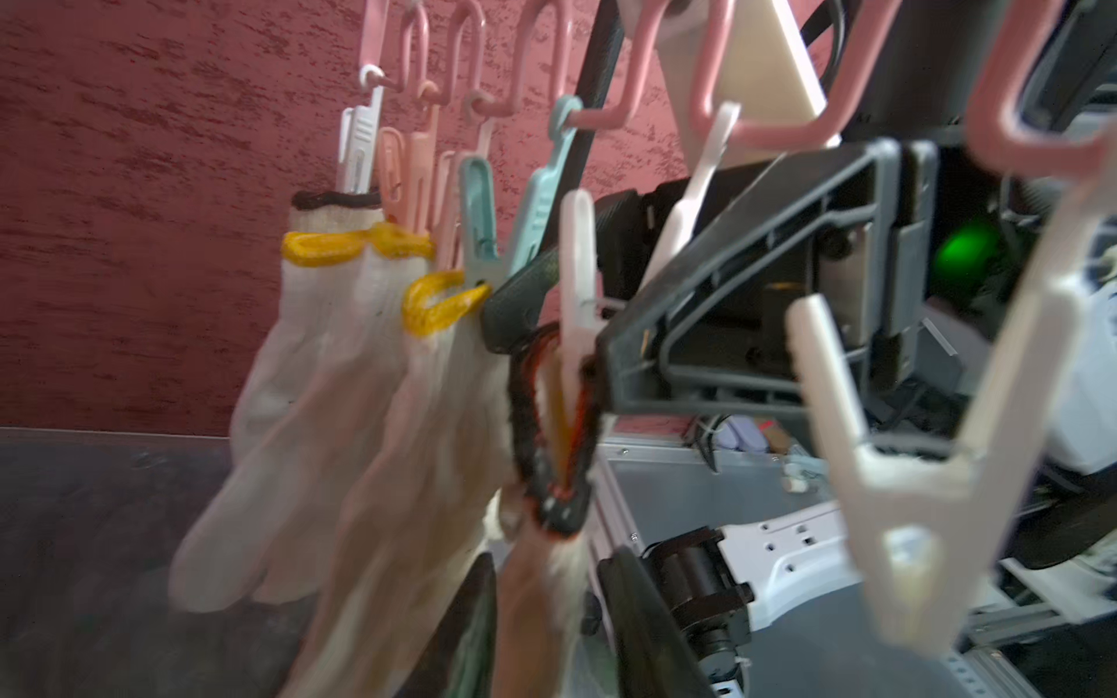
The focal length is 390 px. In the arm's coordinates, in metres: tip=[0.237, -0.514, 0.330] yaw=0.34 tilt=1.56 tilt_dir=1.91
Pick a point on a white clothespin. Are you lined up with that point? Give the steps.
White clothespin: pixel (574, 271)
Where the gripper would land if lowered straight down: (554, 567)
Error right in the image ≈ -0.013 m, ignoring height (the point only appears right of the landing spot because of the viewpoint)
Error up in the image ≈ 0.026 m
Image right, in the arm's axes = (cos(yaw), sin(yaw)) = (cos(0.34), sin(0.34)) = (0.943, 0.333)
Image up, in the arm's axes = (-sin(yaw), cos(yaw)) = (-0.333, 0.943)
Move = error right × image right + error up × image up = -0.013 × (0.943, 0.333) + 0.026 × (-0.333, 0.943) = (-0.021, 0.020) m
Goal = tip + move = (0.237, -0.514) + (-0.021, 0.020) = (0.216, -0.494) m
Distance to move = √((-0.021)² + 0.020²) = 0.029 m
Lined up (within 0.02 m)? 0.029 ≥ 0.02, so no
